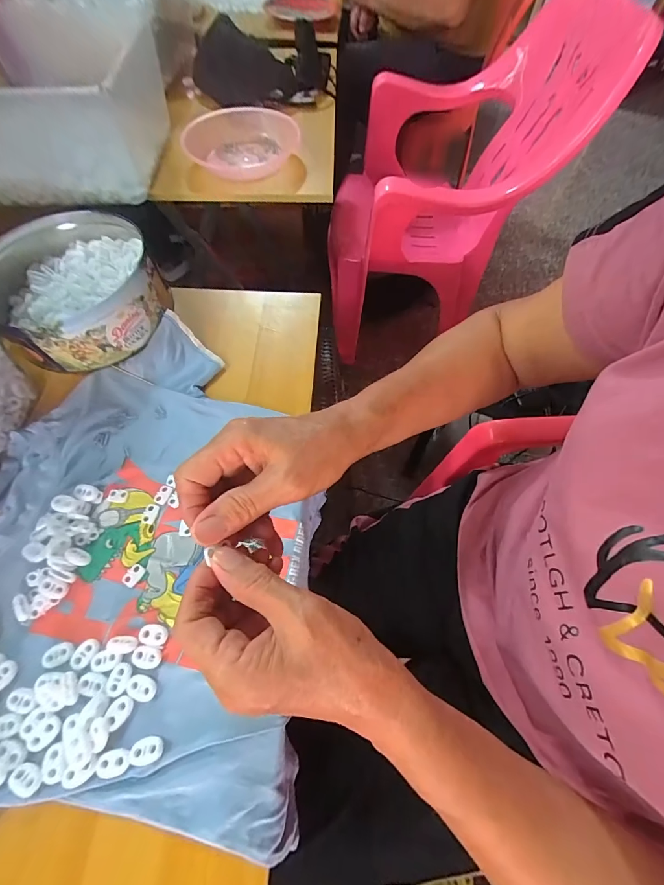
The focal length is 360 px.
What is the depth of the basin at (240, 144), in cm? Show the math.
Opposite edges: (180, 142), (300, 142)
True size ~ 20.6 cm
Size in the image = 300 - 180 = 120 px
Distance = focal length * true size / size in the image = 360 * 20.6 / 120 = 61.8 cm
